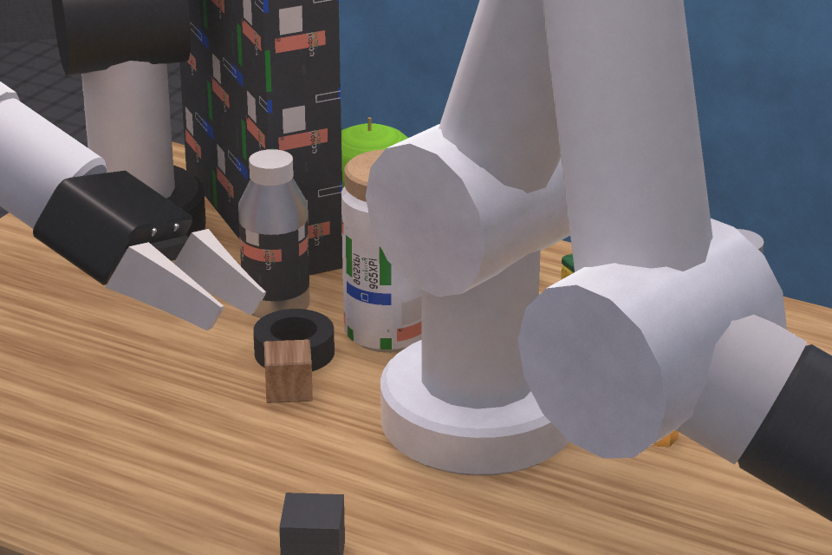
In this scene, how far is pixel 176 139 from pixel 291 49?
6.849 ft

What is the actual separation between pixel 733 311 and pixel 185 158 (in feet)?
2.36

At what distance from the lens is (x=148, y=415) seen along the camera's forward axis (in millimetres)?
1323

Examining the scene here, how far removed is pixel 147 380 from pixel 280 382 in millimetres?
96

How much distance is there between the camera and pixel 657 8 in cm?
104.4

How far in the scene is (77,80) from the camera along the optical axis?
3669 millimetres

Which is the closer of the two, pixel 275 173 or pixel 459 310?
pixel 459 310

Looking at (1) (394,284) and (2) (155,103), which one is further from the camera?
(2) (155,103)

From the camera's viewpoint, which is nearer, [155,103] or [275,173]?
[275,173]

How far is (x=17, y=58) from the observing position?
12.318 feet

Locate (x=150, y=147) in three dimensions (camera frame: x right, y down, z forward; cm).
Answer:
(-19.4, -9.4, 148.5)

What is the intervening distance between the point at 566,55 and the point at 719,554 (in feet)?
1.07

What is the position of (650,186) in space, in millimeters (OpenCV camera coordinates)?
(119, -46, 1033)

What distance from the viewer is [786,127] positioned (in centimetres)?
176.7

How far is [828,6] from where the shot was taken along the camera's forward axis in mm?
1699

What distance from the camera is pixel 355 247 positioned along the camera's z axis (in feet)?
4.44

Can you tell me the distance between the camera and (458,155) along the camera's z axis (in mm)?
1176
